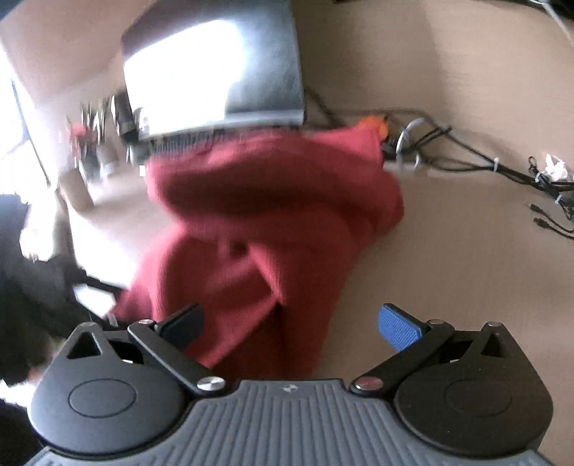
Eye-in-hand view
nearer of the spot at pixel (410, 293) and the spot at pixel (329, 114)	spot at pixel (410, 293)
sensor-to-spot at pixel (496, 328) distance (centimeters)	6.9
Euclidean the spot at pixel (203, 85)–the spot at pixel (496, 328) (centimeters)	58.1
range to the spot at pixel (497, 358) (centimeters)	5.2
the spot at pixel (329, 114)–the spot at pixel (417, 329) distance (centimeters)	46.0
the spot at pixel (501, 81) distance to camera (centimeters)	23.7
